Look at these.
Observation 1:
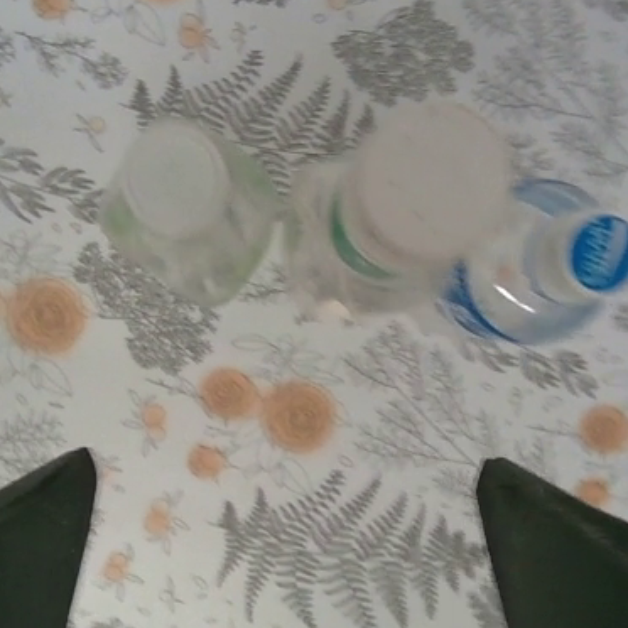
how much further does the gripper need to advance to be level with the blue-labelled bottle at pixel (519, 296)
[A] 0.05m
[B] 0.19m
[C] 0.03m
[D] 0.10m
[D] 0.10m
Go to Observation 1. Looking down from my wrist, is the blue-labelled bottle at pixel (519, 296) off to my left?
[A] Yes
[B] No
[B] No
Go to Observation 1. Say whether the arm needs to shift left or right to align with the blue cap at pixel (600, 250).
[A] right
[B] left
[A] right
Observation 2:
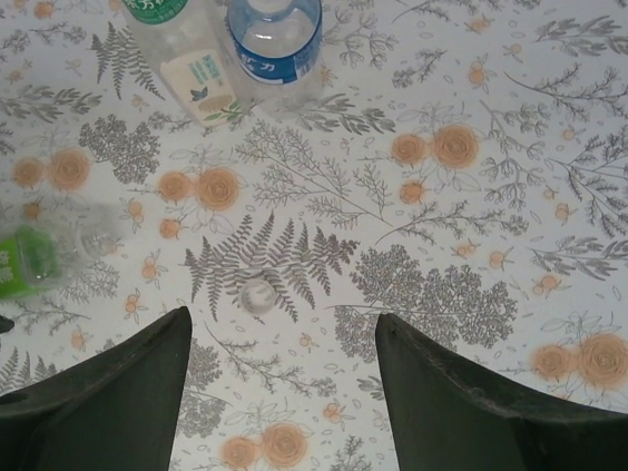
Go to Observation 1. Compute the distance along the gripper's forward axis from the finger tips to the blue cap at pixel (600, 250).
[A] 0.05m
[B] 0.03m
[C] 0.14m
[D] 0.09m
[D] 0.09m
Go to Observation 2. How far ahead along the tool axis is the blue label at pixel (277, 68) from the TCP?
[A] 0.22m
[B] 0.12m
[A] 0.22m
